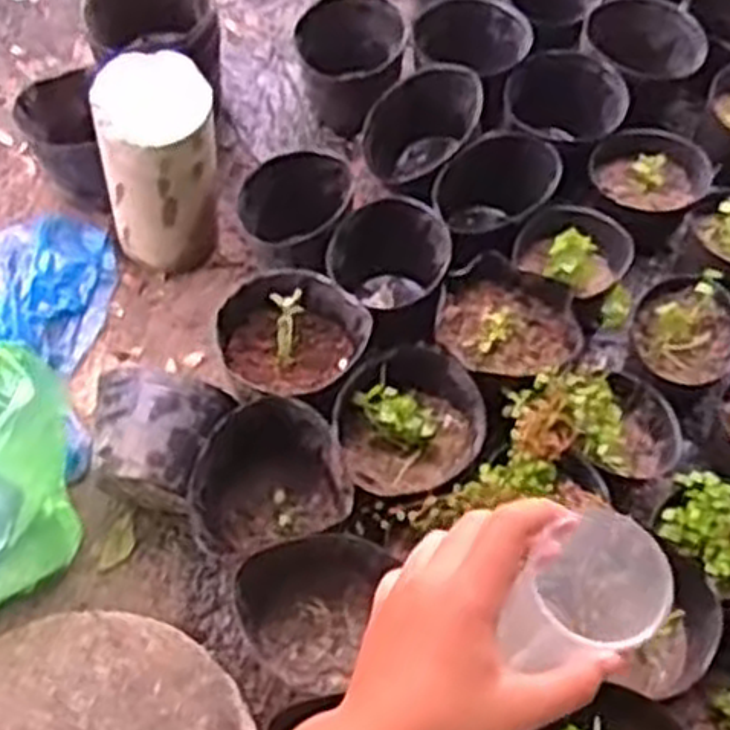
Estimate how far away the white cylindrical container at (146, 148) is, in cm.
143.5
